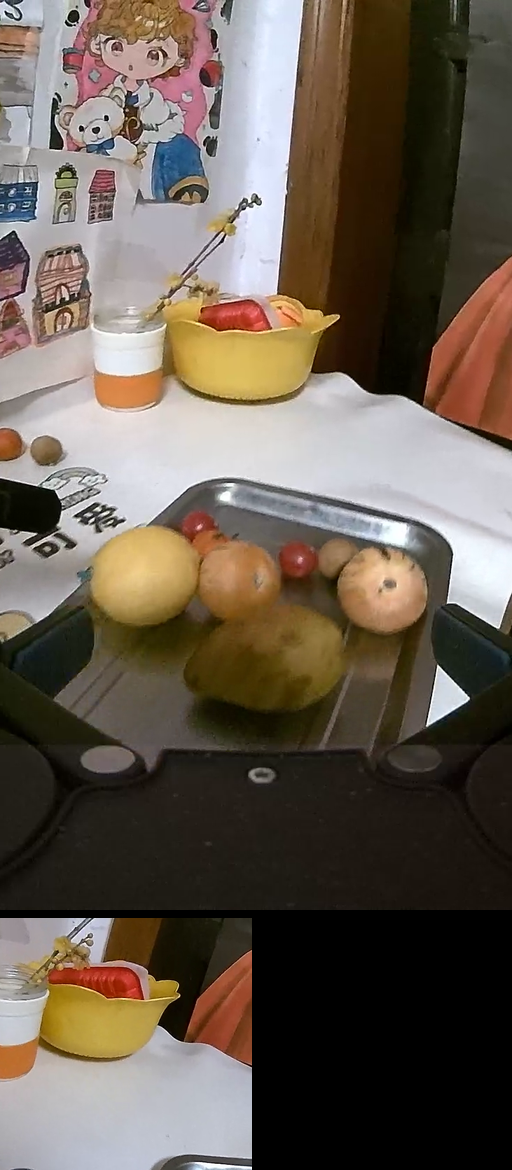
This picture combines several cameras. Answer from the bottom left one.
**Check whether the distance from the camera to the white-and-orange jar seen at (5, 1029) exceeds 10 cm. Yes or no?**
Yes

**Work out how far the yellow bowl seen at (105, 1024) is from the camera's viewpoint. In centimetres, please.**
40.1 cm

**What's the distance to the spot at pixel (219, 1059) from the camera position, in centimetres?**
55.4 cm

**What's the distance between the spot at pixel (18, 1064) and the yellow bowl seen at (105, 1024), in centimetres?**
10.7 cm

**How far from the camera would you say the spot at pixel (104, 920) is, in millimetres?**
569 mm

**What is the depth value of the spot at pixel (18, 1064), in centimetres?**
36.1 cm

